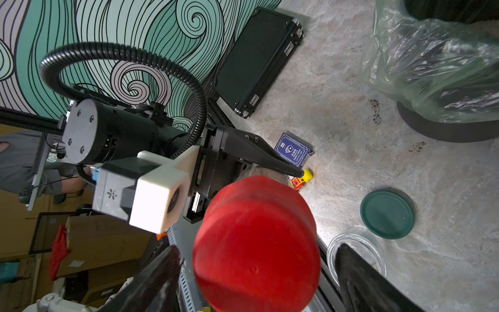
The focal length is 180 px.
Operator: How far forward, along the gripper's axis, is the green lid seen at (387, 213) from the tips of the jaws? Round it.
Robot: approximately 0.18m
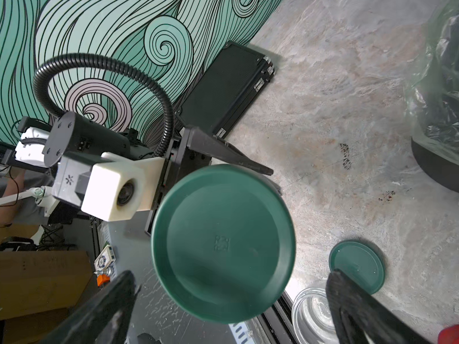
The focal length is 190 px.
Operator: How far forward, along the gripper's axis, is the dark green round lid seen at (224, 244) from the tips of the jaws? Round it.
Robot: approximately 0.02m
